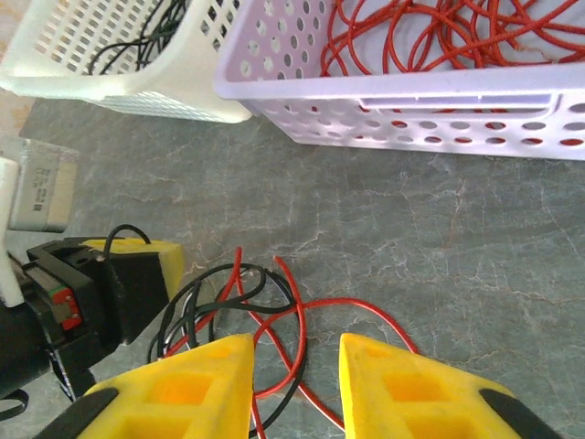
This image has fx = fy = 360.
The lilac basket seen at (269, 69) doesn't move. Which way, right or left, does the white basket seen at (58, 38) need to travel in the image to reach it?
=> right
With the camera as the reference point, is the white basket seen at (58, 38) closer or farther than the lilac basket seen at (269, 69)?
=> farther
